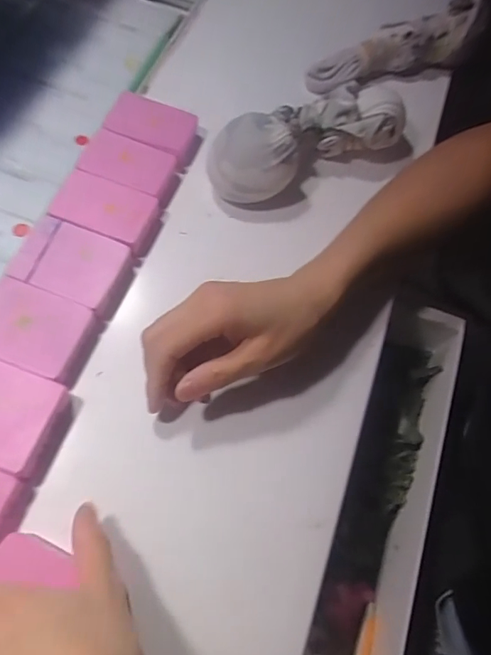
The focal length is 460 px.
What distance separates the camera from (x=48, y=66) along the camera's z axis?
1.296ft

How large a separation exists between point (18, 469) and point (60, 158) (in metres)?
0.24

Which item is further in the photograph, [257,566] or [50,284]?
[50,284]

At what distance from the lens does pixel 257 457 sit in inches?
11.46

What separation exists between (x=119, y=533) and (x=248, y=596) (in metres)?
0.08

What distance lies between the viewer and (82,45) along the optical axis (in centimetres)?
40.3

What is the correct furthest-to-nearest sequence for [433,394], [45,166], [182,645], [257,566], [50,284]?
[433,394] > [45,166] > [50,284] > [257,566] > [182,645]

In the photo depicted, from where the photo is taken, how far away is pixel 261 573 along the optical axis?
26.6 centimetres

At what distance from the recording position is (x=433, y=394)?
1.314 ft

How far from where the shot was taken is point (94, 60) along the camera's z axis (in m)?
0.40

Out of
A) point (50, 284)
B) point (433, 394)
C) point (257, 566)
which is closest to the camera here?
point (257, 566)

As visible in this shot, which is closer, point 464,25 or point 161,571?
point 161,571

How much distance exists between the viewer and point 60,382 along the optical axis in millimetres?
281

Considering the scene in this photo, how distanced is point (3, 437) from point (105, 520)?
0.256 feet

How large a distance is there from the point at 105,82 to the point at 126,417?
0.30 metres

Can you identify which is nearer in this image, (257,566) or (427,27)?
(257,566)

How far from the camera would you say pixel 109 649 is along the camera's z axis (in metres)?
0.18

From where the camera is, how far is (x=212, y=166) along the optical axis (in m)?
0.35

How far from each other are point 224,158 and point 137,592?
293 mm

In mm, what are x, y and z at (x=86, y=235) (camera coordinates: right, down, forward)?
(-115, -66, 323)

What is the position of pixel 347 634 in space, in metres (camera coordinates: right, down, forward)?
(0.077, 0.232, 0.342)

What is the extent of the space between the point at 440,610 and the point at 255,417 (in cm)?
21.7

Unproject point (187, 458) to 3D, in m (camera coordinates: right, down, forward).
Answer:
(-0.037, 0.083, 0.284)
